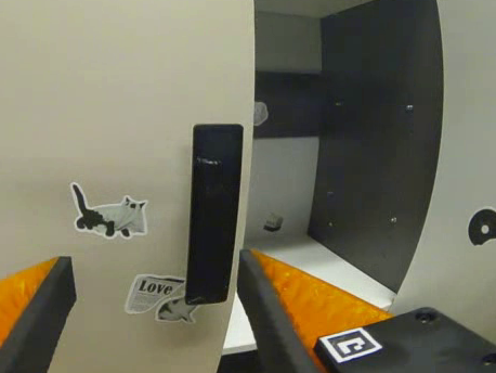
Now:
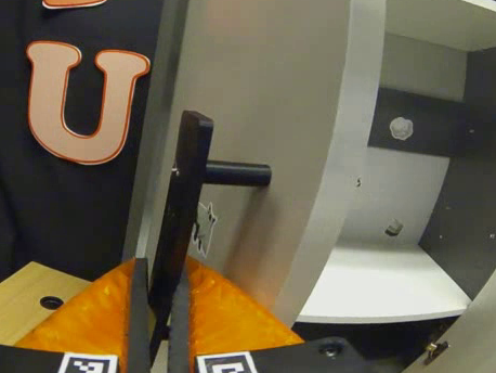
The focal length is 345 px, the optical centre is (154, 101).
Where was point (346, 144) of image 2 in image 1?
moved
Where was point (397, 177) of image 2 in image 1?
[267, 158]
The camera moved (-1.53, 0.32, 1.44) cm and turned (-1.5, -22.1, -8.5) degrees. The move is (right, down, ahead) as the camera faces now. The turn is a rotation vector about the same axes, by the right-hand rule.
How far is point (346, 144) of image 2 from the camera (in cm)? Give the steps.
In image 1: it moved, so can't triangulate
Depth ≈ 8.4 cm
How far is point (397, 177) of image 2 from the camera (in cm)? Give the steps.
In image 1: (267, 158)
Lens distortion: too large to triangulate
Depth ≈ 46.6 cm
